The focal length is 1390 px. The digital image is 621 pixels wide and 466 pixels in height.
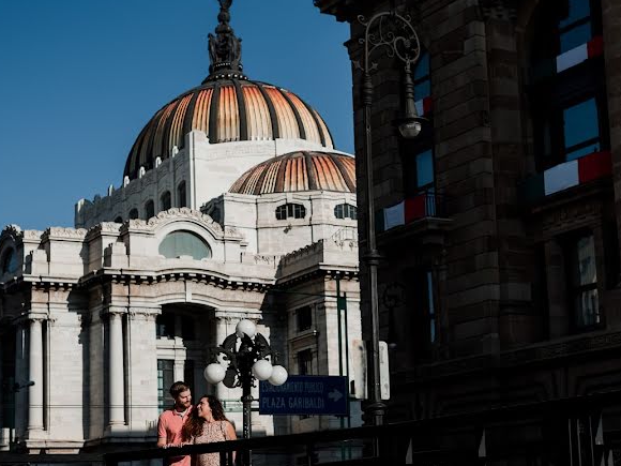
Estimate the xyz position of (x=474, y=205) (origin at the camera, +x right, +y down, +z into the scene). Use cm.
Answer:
(385, -65, 3252)

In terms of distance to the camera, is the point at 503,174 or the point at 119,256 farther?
the point at 119,256

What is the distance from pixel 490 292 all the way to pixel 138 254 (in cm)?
4362

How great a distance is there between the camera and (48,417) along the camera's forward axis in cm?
7245

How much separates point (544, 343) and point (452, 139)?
19.1 feet

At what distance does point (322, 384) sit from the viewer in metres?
28.5

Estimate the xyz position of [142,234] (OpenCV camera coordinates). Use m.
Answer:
(-8.96, 0.06, 74.27)

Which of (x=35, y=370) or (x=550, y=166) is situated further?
(x=35, y=370)

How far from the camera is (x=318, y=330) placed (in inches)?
2917

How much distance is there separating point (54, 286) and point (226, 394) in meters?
11.0

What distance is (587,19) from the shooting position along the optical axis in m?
31.7

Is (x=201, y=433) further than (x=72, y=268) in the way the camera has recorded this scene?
No

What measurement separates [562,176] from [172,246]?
46.4 metres

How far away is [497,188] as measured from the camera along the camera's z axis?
106ft

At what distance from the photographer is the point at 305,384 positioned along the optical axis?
1115 inches

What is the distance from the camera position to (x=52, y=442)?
235 feet

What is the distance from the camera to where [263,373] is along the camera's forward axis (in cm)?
3124

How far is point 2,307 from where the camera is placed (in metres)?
78.1

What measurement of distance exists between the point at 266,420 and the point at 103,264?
39.7 feet

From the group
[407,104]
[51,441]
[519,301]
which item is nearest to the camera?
[407,104]

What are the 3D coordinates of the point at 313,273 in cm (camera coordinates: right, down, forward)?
(14, 218, 7426)

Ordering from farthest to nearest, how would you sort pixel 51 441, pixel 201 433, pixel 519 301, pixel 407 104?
pixel 51 441
pixel 519 301
pixel 407 104
pixel 201 433

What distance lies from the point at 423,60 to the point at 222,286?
1625 inches
